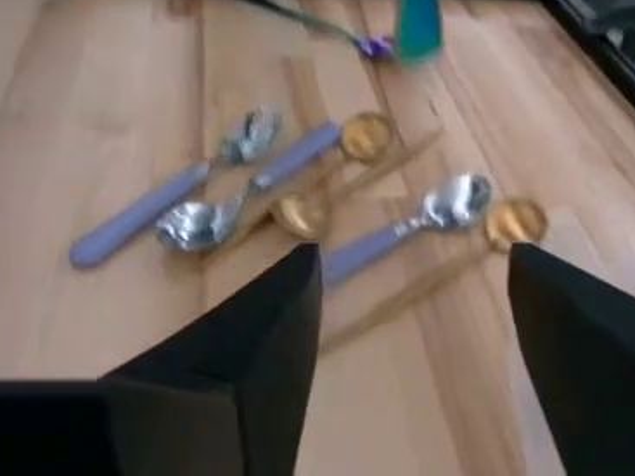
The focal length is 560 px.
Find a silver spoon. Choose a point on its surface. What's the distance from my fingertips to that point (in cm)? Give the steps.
Where the fingertips would meet: pixel (425, 263), depth ≈ 10.9 cm
Silver spoon: pixel (248, 141), depth ≈ 38.3 cm
Ahead = object depth - fingertip depth = 38.3 - 10.9 = 27.4 cm
Right of the fingertips ≈ -9.4 cm
Down from the fingertips ≈ -3.7 cm
Total distance = sqrt(ahead^2 + right^2 + down^2) = sqrt(27.4^2 + (-9.4)^2 + (-3.7)^2) = 29.2 cm
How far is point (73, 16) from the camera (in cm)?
47.7
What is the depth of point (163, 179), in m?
0.357
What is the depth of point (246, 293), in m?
0.080
